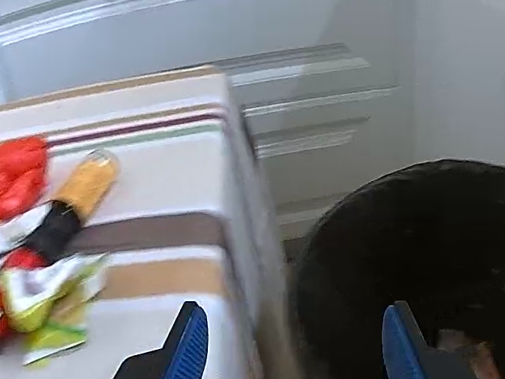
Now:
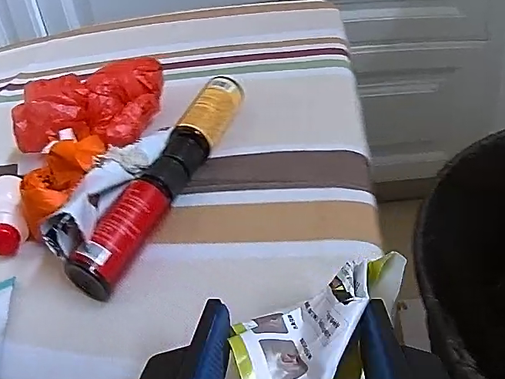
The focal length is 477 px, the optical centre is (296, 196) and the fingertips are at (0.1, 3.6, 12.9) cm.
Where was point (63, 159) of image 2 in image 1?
out of view
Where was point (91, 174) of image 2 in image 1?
out of view
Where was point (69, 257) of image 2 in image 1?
out of view
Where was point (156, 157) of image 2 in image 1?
[33, 229]
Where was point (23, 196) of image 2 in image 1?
out of view
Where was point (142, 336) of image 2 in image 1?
out of view
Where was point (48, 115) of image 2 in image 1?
out of view
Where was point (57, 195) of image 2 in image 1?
out of view
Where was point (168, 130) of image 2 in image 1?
[48, 203]
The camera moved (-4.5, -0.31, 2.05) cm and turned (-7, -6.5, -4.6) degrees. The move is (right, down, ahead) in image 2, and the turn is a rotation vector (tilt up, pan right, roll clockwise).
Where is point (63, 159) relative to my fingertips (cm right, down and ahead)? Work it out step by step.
In image 1: out of view, so can't triangulate
Depth: about 19.8 cm
Right of the camera: about -10.6 cm
Down from the camera: about -1.7 cm
From the fingertips = (right, down, depth) - fingertips = (-10.6, -1.7, 19.8) - (0.1, 3.6, 12.9) = (-10.7, -5.3, 6.9) cm
Is that point where the fingertips would close? no
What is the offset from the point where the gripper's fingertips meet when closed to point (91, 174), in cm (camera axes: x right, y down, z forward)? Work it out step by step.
In image 1: out of view, so can't triangulate
Depth: about 19.3 cm
Right of the camera: about -8.9 cm
Down from the camera: about -1.0 cm
From the fingertips = (right, down, depth) - fingertips = (-8.9, -1.0, 19.3) - (0.1, 3.6, 12.9) = (-9.0, -4.6, 6.4) cm
Is that point where the fingertips would close? no
